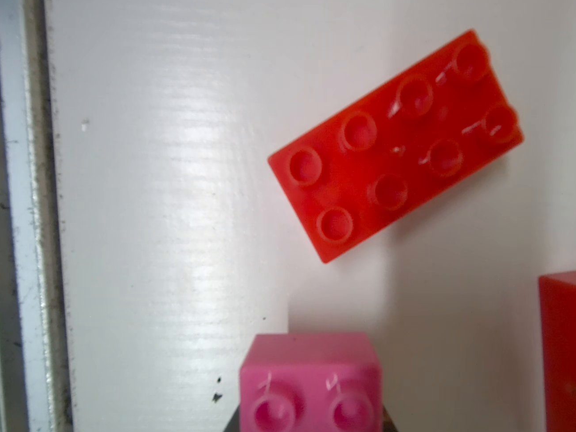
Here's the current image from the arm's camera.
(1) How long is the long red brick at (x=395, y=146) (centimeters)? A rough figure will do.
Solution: 6 cm
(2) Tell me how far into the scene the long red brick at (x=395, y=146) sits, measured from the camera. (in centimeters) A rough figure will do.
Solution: 8 cm
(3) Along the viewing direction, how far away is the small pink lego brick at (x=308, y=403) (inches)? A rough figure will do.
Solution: 3 in
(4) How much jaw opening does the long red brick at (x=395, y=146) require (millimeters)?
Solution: 31 mm
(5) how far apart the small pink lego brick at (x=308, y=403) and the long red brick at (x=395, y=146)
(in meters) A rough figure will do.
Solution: 0.06 m
